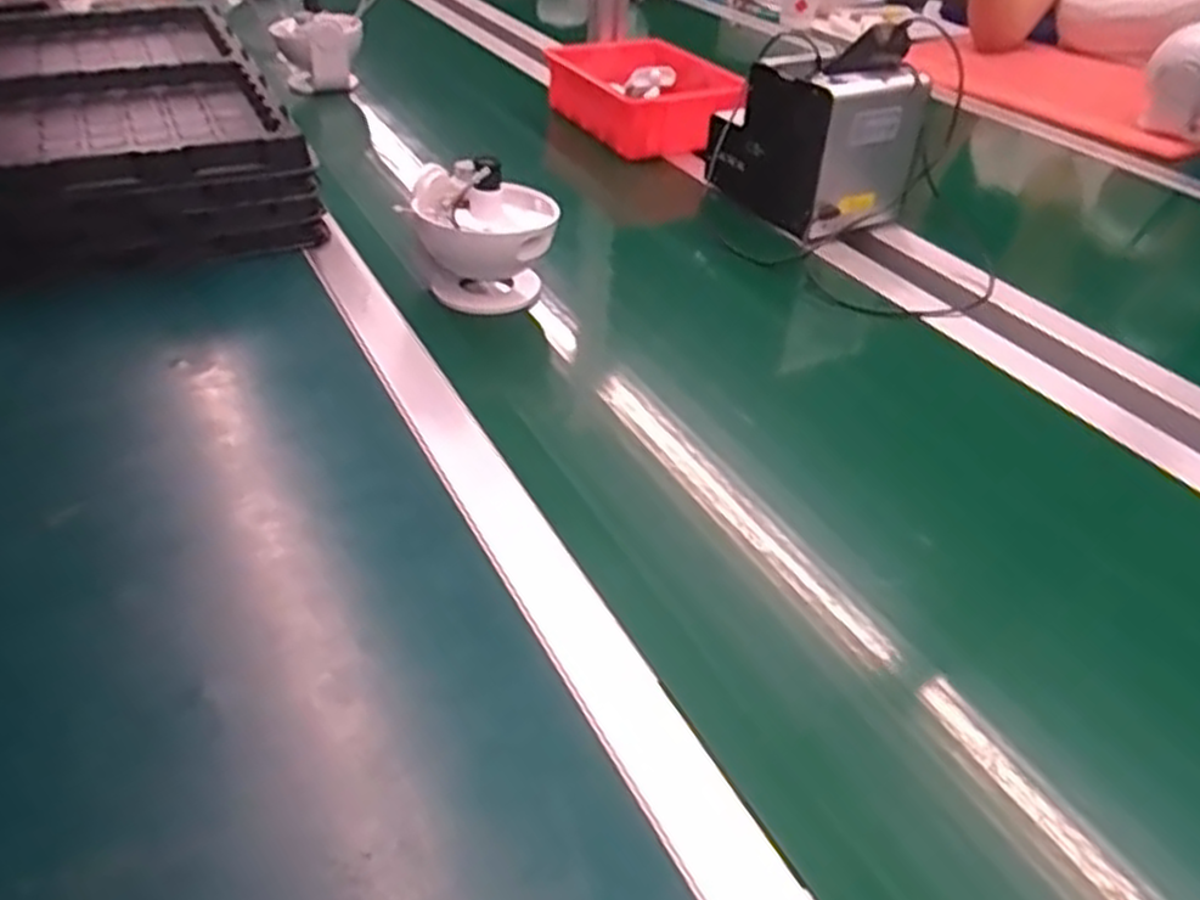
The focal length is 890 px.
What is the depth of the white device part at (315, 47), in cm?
119.7
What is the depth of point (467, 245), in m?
0.686
